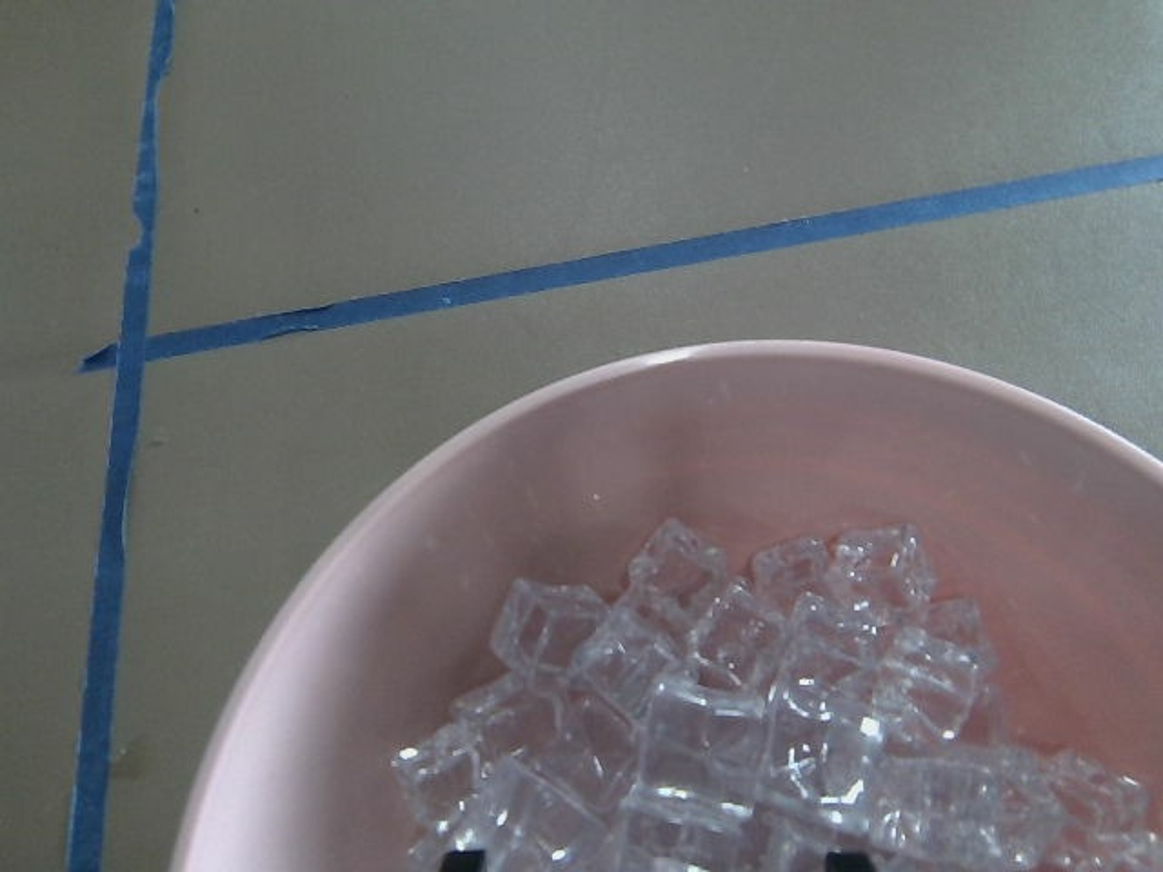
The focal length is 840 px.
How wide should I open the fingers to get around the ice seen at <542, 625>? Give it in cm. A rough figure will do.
2 centimetres
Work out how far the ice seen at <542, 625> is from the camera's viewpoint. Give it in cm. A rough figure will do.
21 centimetres
